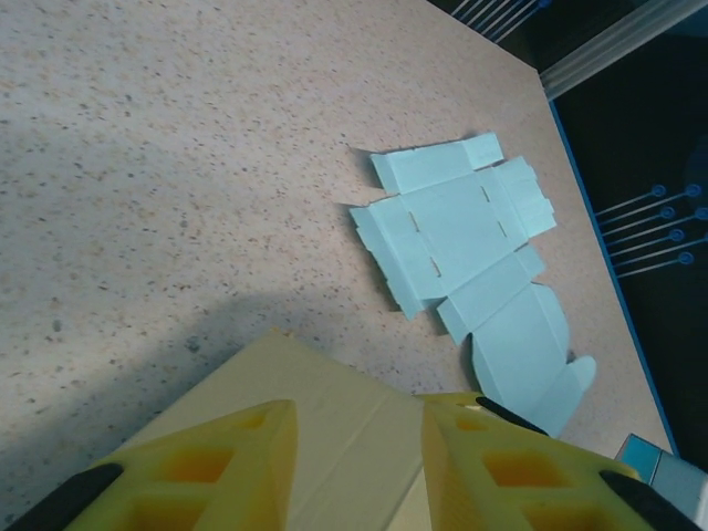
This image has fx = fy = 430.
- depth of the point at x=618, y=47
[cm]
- 68.4 centimeters
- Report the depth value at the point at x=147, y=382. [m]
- 0.216 meters
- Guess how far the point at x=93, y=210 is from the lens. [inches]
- 8.9 inches
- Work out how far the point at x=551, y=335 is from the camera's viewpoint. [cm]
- 48.1 centimeters
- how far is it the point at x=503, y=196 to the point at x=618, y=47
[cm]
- 40.3 centimeters
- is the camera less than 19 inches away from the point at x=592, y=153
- no
